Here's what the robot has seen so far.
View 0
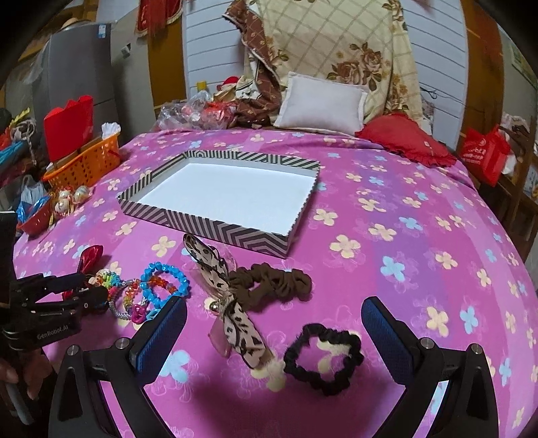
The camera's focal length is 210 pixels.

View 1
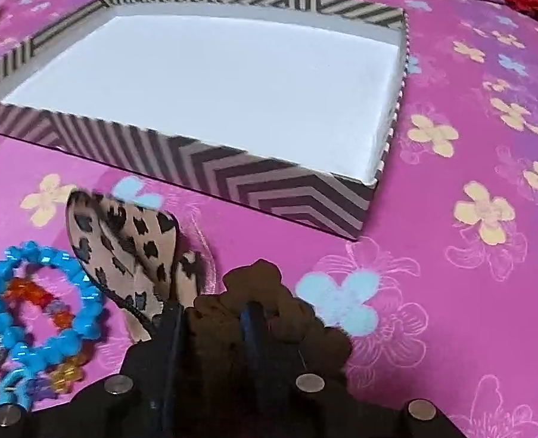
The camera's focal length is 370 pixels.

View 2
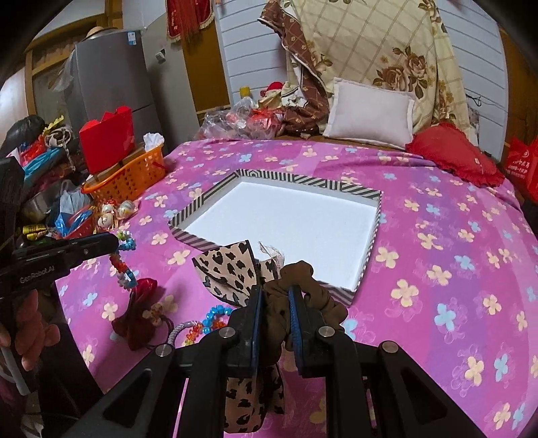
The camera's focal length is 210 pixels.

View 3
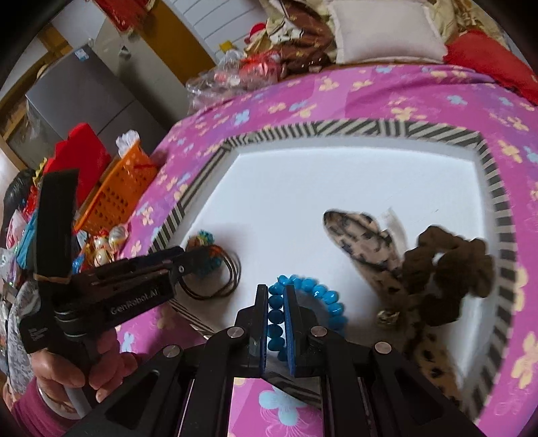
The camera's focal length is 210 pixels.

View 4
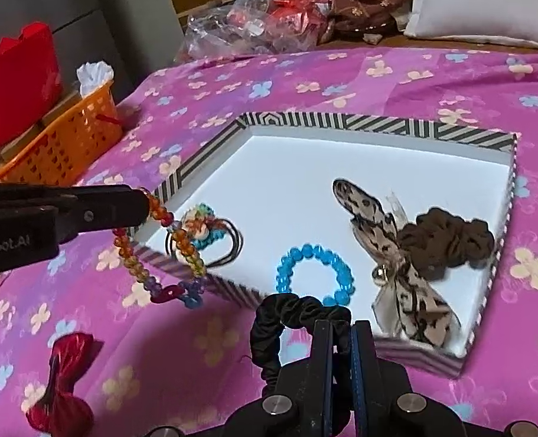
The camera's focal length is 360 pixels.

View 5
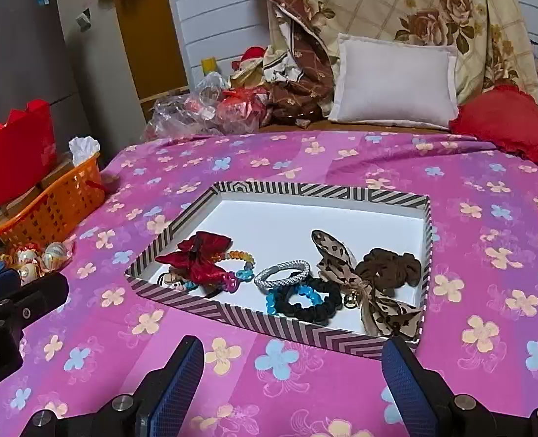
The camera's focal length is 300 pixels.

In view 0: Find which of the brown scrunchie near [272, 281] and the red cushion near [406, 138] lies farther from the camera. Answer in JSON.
{"answer": "red cushion"}
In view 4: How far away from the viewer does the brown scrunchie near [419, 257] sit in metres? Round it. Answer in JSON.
{"answer_m": 0.22}
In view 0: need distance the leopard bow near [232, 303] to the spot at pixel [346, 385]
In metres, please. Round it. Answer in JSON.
{"answer_m": 0.12}
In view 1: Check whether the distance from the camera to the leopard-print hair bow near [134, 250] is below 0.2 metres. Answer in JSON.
{"answer": true}
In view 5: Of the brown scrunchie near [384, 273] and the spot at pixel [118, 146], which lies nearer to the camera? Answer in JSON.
{"answer": "brown scrunchie near [384, 273]"}
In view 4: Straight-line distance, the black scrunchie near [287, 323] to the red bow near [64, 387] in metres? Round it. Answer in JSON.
{"answer_m": 0.25}
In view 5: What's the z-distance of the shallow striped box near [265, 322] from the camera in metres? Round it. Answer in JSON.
{"answer_m": 0.25}
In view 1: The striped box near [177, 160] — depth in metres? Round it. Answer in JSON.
{"answer_m": 0.17}
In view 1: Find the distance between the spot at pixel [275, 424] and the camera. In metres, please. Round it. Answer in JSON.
{"answer_m": 0.07}
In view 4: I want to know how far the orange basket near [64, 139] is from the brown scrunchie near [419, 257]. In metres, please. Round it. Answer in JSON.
{"answer_m": 0.62}
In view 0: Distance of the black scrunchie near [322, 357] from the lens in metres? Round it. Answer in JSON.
{"answer_m": 0.16}
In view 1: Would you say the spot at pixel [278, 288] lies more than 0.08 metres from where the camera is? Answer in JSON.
{"answer": true}
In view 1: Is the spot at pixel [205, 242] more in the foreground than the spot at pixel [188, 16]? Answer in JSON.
{"answer": true}
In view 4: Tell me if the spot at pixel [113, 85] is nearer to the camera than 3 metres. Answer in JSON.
{"answer": true}
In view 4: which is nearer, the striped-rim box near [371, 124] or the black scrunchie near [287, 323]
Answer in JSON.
{"answer": "black scrunchie"}
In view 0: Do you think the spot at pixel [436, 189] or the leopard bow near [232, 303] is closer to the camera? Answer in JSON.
{"answer": "leopard bow near [232, 303]"}
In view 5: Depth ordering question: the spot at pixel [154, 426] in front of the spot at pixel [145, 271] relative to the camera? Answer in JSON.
{"answer": true}
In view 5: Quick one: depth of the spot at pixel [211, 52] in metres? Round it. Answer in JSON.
{"answer_m": 1.20}
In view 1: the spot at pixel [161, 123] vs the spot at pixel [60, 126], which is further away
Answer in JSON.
{"answer": "spot at pixel [161, 123]"}
